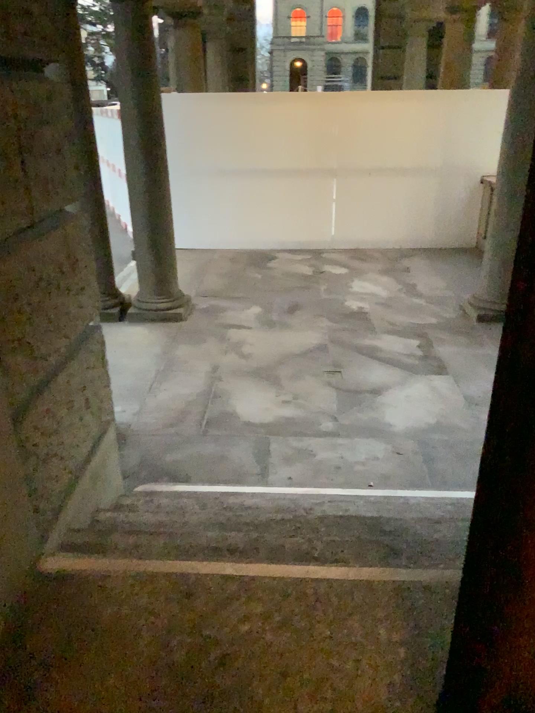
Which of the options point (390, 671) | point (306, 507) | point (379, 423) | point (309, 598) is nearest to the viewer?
point (390, 671)

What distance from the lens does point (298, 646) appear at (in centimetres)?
165

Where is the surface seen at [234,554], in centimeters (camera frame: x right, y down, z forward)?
(-12, 74, 212)

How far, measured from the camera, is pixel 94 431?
2.62m

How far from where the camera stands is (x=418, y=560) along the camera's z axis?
210cm

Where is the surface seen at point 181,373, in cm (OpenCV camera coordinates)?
(-72, 21, 497)

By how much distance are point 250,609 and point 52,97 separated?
1.87 metres

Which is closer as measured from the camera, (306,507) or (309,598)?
(309,598)

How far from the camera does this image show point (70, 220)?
7.67 ft

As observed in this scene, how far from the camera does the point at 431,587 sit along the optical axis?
1.84 metres

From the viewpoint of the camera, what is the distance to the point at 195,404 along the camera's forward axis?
4520 millimetres

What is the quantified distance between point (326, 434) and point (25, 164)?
2.77m

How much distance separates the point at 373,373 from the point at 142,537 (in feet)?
9.89

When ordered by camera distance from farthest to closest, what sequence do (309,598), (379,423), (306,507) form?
(379,423)
(306,507)
(309,598)

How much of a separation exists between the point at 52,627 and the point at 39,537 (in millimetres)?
390

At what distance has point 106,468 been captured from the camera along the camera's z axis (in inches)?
113

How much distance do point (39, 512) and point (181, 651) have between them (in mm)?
731

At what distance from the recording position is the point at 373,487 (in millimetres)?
3457

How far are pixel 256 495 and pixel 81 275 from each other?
1484 mm

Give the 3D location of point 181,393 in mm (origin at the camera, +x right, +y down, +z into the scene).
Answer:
(-674, 348, 4672)

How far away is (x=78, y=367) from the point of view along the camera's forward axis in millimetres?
2459
